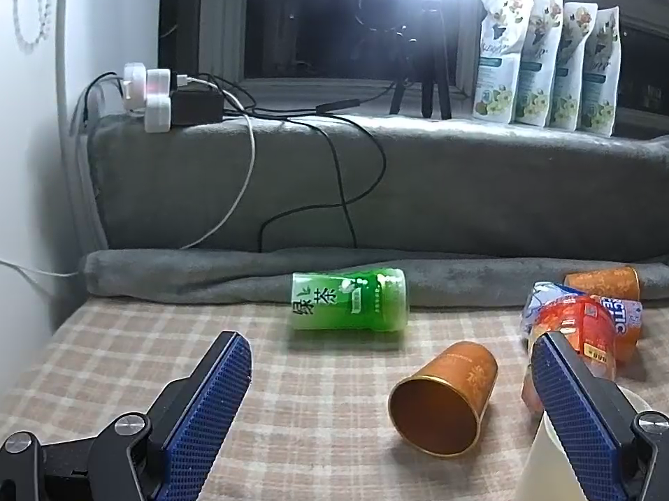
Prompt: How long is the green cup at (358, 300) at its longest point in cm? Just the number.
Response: 11.3

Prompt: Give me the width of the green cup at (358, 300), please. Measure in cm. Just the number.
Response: 5.6

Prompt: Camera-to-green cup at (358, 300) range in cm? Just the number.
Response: 41.0

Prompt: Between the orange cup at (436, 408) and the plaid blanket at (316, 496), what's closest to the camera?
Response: plaid blanket

